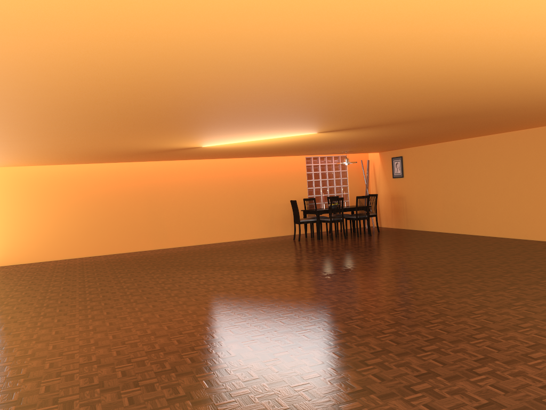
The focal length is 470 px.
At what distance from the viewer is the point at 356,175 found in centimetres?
1112

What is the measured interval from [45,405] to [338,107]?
299 centimetres

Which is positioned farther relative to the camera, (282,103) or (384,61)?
(282,103)

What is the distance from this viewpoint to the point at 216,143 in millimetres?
6350

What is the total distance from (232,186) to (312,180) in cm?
191

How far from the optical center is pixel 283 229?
34.2 ft

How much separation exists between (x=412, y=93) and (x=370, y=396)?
2.25 metres

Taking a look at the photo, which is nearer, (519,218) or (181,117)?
(181,117)

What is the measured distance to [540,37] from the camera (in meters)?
2.30

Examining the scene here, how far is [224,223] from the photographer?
9901mm

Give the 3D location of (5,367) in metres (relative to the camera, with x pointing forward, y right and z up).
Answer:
(3.12, -1.77, -1.07)

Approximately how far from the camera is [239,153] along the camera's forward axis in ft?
27.4

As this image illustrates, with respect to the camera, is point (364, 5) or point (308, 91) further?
point (308, 91)

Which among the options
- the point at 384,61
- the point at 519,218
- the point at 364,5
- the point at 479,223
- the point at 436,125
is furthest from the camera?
the point at 479,223

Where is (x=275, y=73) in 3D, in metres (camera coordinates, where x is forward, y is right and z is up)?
(2.70, 0.01, 0.75)

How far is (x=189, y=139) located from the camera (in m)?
5.70

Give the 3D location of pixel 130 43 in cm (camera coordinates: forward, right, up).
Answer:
(200, -60, 68)

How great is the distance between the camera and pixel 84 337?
3.69 metres

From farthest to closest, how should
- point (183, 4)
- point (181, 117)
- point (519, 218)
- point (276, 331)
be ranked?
point (519, 218) → point (181, 117) → point (276, 331) → point (183, 4)

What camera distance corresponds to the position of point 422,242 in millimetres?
7933

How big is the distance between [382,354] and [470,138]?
6.43m

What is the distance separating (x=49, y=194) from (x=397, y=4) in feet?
27.1

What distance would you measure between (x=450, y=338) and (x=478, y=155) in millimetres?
5855
